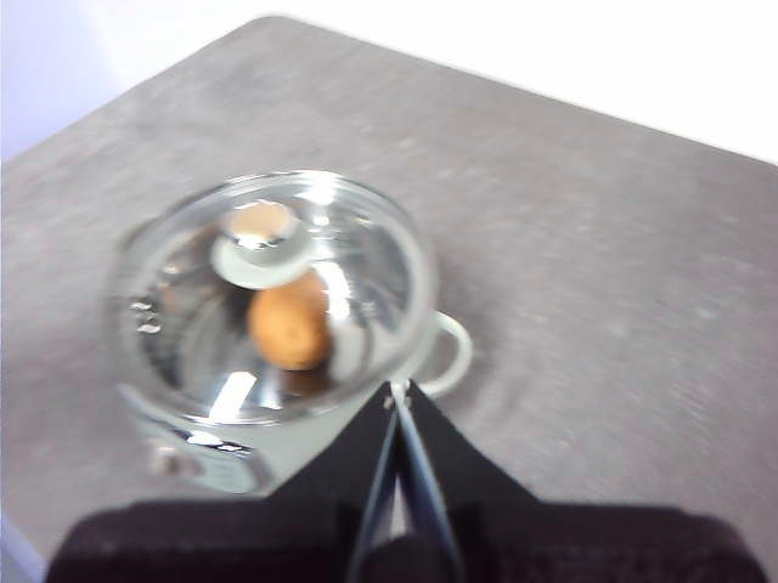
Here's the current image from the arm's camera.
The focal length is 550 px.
Operator: For the orange-brown potato to have a smaller x coordinate than the pot handle, which way must the x-axis increase across the image: left or right?
a. left
b. right
Robot: b
Operator: Turn the picture a full 360 degrees. Is the pot handle now to the right or left of the lid?
a. left
b. right
Robot: b
